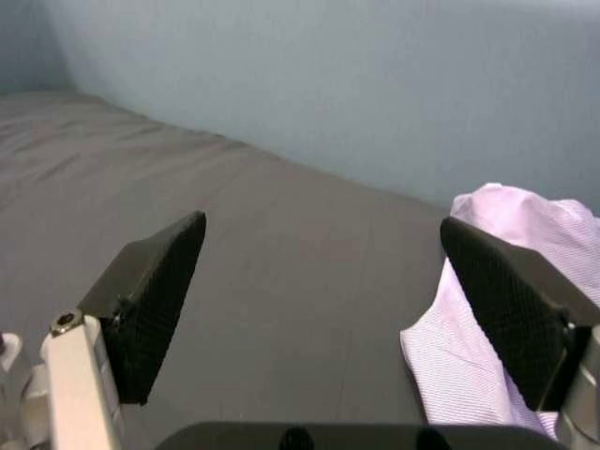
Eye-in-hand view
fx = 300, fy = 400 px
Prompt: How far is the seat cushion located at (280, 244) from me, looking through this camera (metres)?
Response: 0.488

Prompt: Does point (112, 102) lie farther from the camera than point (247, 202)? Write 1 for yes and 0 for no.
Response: 1

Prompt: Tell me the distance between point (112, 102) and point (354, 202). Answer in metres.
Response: 0.779

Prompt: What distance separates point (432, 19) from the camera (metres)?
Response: 0.608

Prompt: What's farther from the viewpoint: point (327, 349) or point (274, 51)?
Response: point (274, 51)

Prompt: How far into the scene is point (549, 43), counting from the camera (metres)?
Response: 0.567

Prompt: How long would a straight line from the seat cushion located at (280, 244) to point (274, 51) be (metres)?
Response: 0.405

